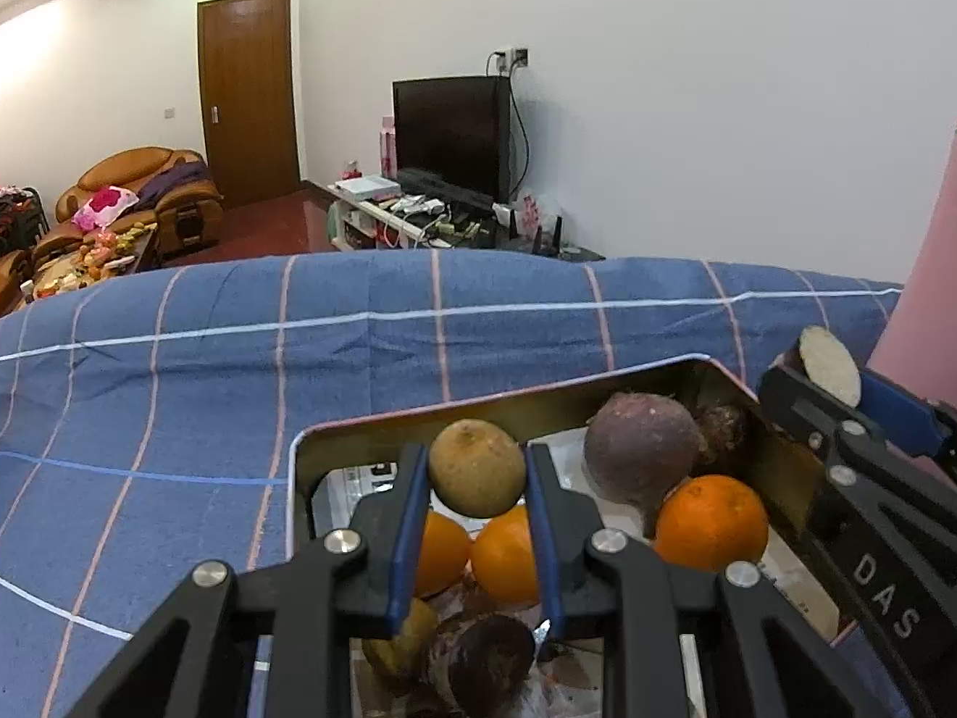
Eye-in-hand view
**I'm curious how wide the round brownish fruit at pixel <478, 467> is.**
24mm

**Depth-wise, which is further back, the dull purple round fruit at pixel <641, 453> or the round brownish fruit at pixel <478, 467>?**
the dull purple round fruit

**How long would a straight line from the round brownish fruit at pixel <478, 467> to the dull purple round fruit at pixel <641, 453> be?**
83mm

